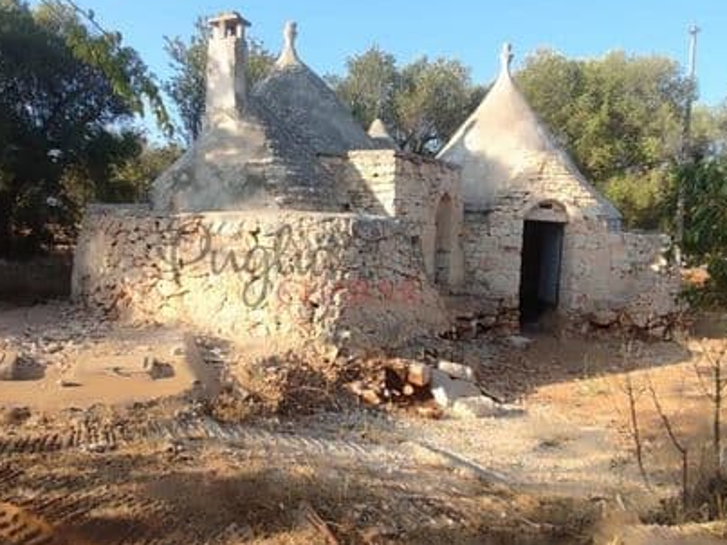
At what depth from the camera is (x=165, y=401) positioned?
6.66m

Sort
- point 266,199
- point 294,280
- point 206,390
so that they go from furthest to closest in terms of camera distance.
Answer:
1. point 266,199
2. point 294,280
3. point 206,390

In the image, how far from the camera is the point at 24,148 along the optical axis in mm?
16336

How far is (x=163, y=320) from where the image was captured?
10.1 meters

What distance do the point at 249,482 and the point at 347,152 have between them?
815cm

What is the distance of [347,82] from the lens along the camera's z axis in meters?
27.9

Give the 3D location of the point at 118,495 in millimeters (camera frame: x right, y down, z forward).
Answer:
(-1524, 1384, 4578)

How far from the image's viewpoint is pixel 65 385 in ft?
22.0

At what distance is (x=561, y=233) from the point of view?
14.7 m

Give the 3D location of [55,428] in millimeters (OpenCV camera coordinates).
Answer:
(-2465, 1248, 5845)

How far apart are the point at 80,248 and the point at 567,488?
27.9ft

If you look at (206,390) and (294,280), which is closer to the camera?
(206,390)

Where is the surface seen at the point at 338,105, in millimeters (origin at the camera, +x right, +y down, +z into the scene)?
(-507, -3238, 14659)

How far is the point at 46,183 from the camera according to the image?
17.0 metres

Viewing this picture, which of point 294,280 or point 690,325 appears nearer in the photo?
point 294,280

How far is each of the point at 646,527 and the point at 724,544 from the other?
14.7 inches

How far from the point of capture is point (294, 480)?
17.0ft

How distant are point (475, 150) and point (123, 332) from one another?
8445mm

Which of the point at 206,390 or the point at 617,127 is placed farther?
the point at 617,127

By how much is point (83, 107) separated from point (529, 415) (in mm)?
13498

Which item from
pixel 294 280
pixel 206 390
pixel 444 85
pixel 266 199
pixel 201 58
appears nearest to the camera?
pixel 206 390

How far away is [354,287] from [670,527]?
5719 millimetres

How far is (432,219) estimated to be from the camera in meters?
13.0
